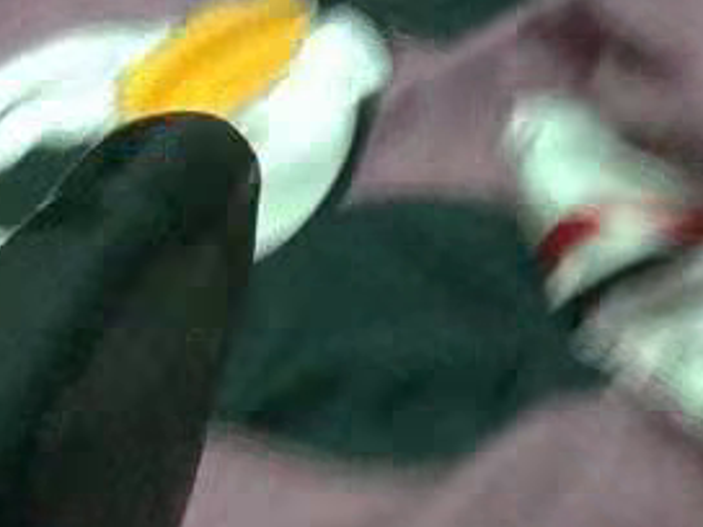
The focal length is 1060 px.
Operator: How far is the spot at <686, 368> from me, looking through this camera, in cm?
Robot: Approx. 20.9 centimeters
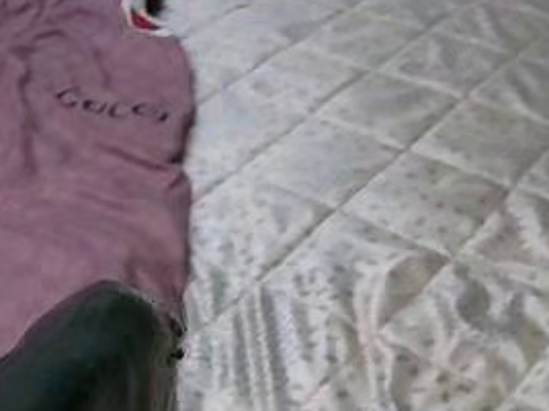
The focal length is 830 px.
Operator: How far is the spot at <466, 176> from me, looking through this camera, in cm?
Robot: Approx. 64.9 centimeters
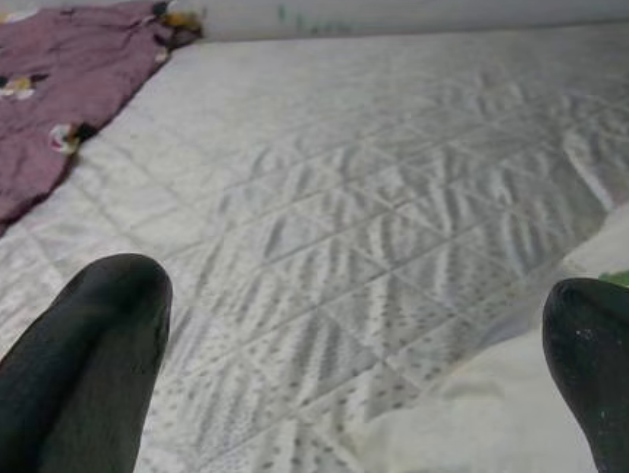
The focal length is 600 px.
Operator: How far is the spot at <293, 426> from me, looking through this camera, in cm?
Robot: Approx. 50.7 centimeters
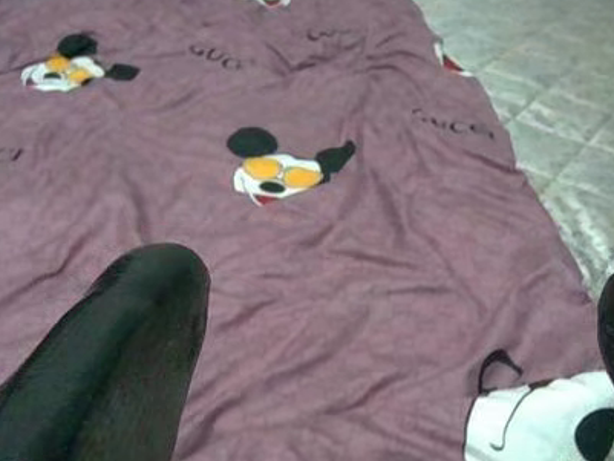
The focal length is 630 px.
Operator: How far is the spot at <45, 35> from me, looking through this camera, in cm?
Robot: Approx. 83.1 centimeters
